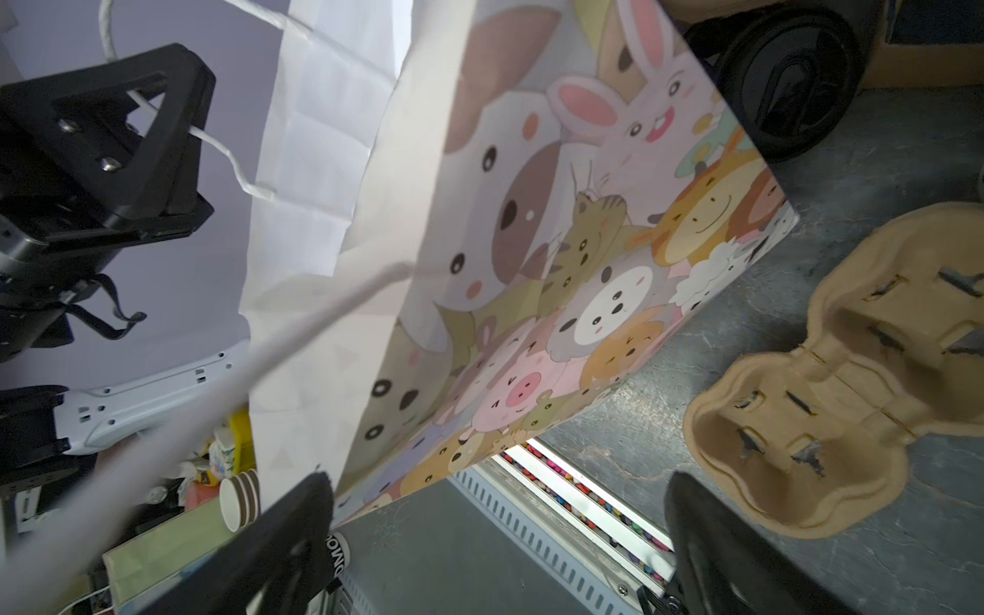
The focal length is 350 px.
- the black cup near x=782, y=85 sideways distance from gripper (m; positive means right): 0.18
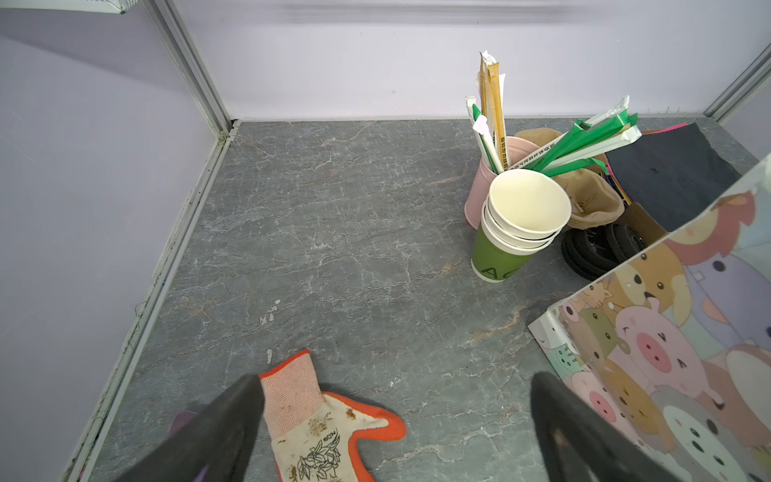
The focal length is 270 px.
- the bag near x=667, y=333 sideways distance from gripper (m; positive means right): 0.20
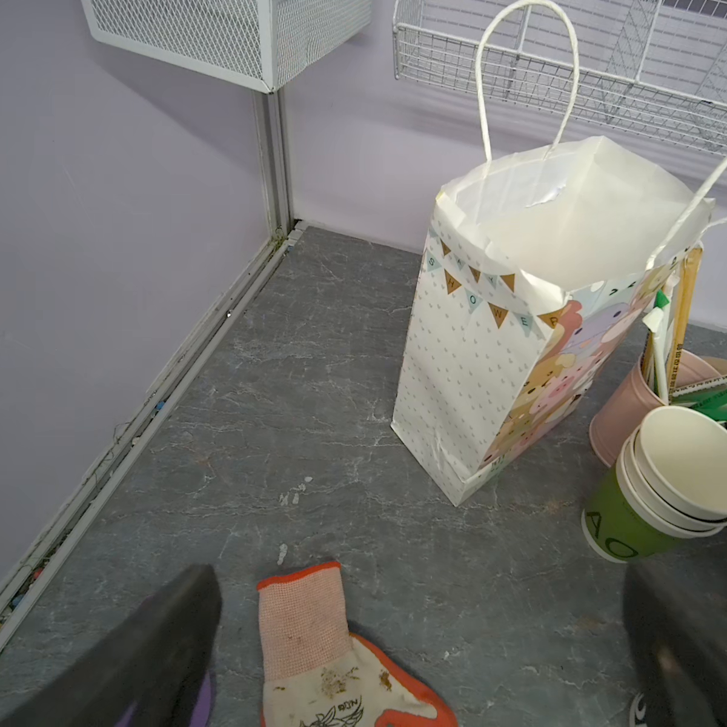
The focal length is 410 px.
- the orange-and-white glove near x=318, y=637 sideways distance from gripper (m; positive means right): -0.07
